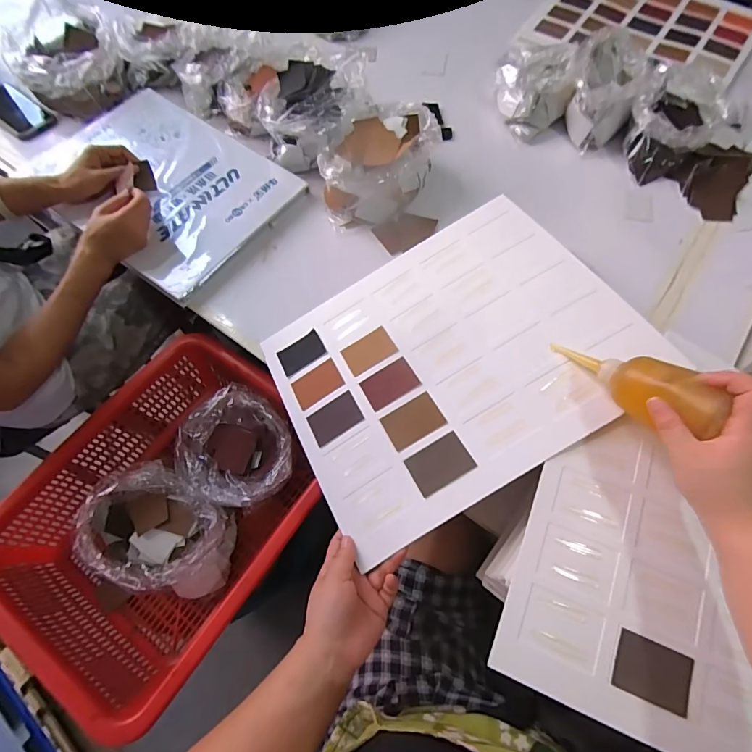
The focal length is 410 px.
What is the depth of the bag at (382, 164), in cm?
69.8
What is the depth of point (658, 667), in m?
0.355
